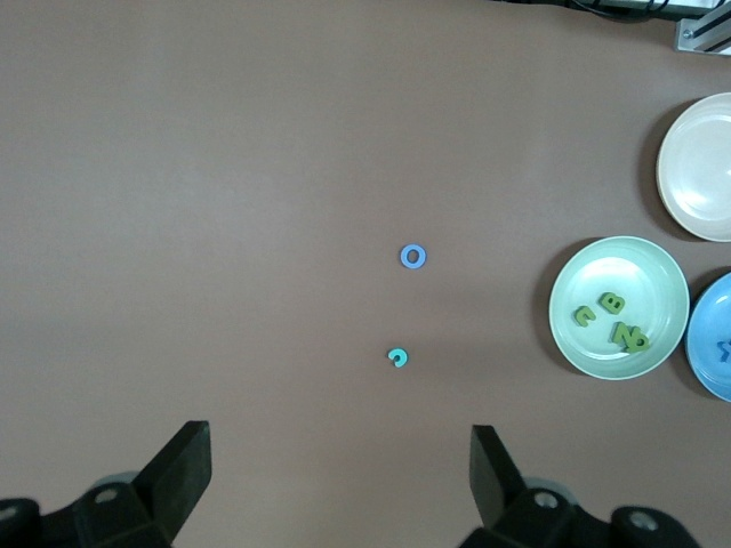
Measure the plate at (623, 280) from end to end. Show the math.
Real size ≈ 19.7 cm
Edge pixels: (619, 236), (619, 379)
Size in the image = 379 − 236 = 143 px
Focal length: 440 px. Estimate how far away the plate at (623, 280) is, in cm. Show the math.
Distance = focal length × real size / size in the image = 440 × 19.7 / 143 = 60.6 cm
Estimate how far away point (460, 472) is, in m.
0.63
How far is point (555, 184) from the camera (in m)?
0.61
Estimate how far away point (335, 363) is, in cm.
61.0
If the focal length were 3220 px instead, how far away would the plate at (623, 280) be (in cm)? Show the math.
Distance = focal length × real size / size in the image = 3220 × 19.7 / 143 = 443.6 cm
